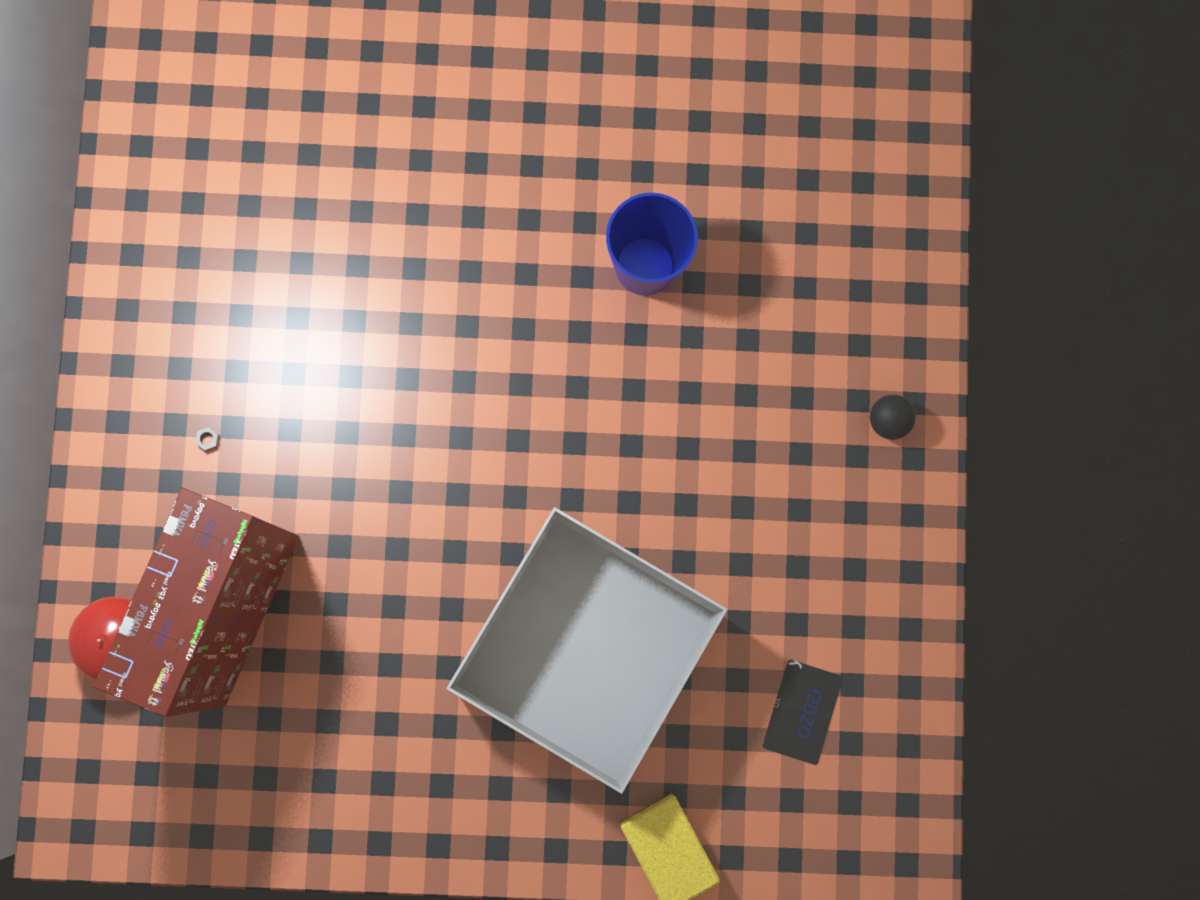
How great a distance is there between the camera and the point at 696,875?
1.347 metres

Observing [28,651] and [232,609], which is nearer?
[232,609]

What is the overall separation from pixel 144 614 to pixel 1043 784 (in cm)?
155.9

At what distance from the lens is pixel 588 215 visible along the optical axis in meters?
1.457

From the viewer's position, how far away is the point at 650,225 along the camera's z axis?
141.9 centimetres

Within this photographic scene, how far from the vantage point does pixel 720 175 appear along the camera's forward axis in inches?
57.72

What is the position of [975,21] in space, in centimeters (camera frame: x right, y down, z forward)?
(60.8, -69.4, 244.4)

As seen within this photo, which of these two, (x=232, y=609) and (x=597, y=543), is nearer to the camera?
(x=232, y=609)

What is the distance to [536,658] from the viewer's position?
4.588ft

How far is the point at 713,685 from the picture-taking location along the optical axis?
140.3 centimetres

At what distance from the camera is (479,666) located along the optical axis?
139.6cm

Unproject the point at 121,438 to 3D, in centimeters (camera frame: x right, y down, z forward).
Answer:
(-44.9, -1.1, 141.6)

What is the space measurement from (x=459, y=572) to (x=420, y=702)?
0.125 m

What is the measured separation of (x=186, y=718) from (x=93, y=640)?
4.74 inches

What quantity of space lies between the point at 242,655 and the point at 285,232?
403 mm

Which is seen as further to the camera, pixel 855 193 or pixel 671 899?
pixel 855 193

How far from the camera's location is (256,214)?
144.8 centimetres
